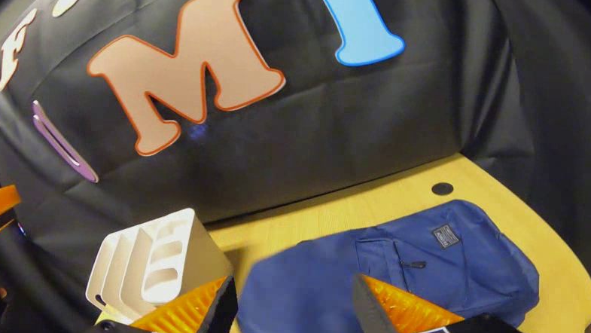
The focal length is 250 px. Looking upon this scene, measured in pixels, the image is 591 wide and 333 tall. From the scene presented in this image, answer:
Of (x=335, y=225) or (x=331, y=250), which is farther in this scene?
(x=335, y=225)

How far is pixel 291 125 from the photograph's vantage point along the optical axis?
0.438 meters

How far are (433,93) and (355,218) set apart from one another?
338 mm

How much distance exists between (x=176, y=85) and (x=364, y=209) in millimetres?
459

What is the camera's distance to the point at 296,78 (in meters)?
0.400

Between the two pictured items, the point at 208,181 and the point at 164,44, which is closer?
the point at 164,44

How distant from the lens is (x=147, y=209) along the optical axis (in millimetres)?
497

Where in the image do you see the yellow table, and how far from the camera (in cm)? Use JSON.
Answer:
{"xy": [491, 188], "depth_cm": 39.4}

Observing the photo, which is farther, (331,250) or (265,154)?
(265,154)

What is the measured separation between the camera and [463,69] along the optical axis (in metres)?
0.392

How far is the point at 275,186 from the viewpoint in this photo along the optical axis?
0.503m

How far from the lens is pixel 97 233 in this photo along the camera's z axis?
546 mm

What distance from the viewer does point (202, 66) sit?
361 mm

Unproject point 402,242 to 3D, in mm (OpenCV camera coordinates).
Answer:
(158, 126, 313)

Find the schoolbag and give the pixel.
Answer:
[446,274]

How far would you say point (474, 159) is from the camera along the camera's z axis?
507 mm

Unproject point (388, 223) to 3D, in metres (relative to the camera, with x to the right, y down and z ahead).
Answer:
(0.153, 0.104, 0.363)

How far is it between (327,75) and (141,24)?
0.373m

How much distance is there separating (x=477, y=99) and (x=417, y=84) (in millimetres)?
172
